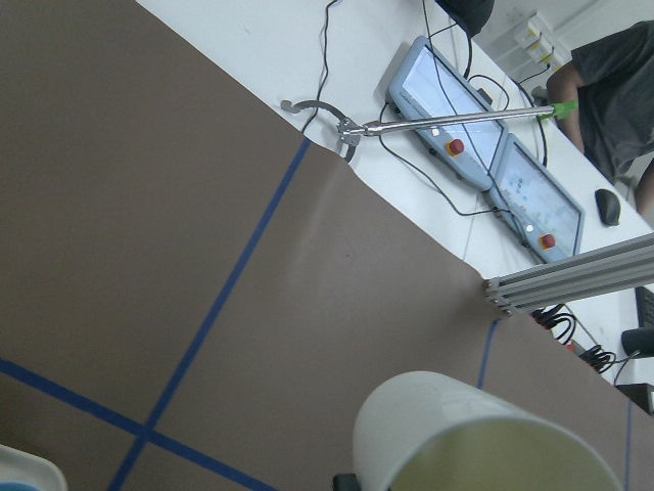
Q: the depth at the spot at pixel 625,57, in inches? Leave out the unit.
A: 56.0
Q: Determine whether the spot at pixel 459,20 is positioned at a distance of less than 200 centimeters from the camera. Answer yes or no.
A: Yes.
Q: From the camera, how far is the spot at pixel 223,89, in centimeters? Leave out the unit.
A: 58.1
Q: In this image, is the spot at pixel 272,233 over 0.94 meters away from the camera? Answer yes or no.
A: No.
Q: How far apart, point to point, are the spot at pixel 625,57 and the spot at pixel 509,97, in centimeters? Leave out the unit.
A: 54.4
